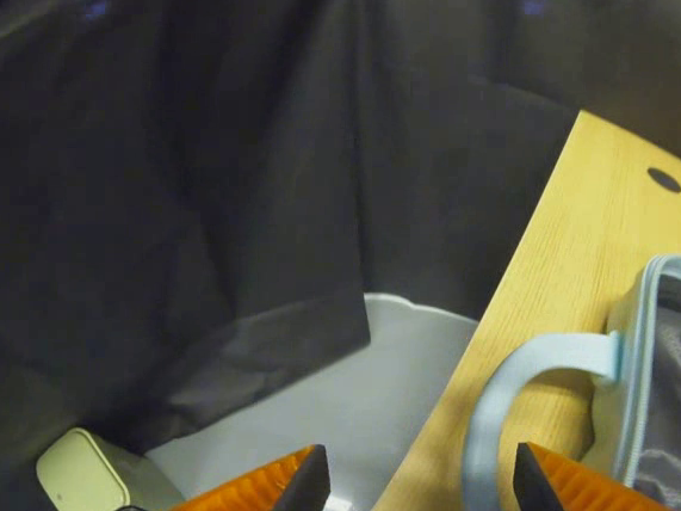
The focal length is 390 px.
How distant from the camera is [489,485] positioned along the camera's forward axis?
0.115 m

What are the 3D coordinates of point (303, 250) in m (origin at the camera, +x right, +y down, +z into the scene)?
(-0.066, -0.012, 0.677)

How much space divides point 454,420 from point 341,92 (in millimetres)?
516

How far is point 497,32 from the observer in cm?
43.3

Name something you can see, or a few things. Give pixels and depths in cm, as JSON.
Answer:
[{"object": "suitcase handle", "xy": [502, 399], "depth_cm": 13.7}]

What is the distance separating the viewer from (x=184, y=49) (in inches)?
13.39

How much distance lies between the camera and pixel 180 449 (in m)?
0.663

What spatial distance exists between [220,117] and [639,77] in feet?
1.858

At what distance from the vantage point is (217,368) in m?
0.683

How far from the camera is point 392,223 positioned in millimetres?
775

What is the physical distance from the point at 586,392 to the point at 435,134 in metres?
0.539

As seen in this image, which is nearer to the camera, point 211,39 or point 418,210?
point 211,39

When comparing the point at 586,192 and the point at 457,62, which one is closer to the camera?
the point at 586,192

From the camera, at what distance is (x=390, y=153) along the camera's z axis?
2.127ft

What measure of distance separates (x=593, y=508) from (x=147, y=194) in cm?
50.0

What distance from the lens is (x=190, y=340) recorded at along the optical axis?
2.025 feet

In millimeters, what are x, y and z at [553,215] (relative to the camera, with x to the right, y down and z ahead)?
(175, -43, 281)
